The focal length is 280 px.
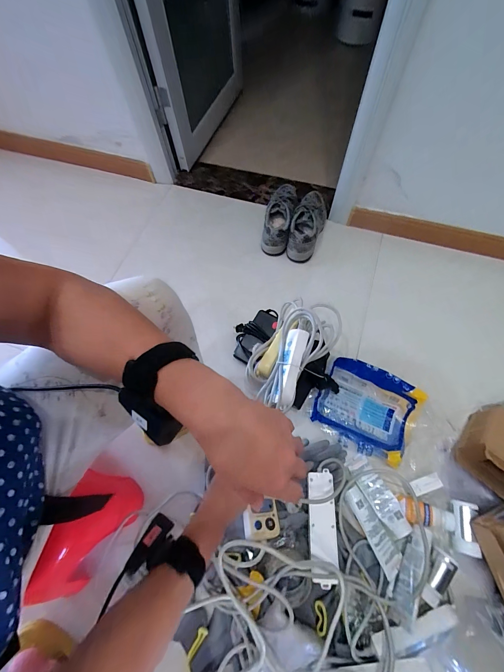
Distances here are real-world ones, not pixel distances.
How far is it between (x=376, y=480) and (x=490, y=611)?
0.275 meters

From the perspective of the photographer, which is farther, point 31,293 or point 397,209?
point 397,209

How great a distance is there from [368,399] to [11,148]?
183.3 cm

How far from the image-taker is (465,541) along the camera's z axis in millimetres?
582

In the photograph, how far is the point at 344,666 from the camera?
505 millimetres

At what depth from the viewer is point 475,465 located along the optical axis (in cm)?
64.6

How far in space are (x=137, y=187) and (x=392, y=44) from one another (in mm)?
988

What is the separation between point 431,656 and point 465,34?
120.0cm

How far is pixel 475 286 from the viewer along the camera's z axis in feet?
3.065

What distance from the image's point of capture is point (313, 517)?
600 millimetres

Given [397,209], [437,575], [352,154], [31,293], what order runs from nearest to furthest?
[31,293], [437,575], [352,154], [397,209]

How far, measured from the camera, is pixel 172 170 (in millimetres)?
1168

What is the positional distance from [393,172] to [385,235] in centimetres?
21.2

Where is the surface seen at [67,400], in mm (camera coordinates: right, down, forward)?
(-226, 79, 346)

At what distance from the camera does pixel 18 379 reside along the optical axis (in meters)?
0.356

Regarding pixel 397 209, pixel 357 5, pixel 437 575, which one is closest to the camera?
pixel 437 575

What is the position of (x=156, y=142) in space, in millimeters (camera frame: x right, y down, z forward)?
(-359, -721, 1056)

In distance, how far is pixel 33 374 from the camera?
0.350 metres

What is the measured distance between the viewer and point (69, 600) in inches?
22.73

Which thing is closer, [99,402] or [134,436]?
[99,402]

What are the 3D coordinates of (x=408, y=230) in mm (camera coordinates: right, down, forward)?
(524, -353, 947)

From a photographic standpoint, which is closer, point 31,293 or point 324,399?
point 31,293

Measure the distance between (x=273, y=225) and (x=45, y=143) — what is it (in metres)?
1.123
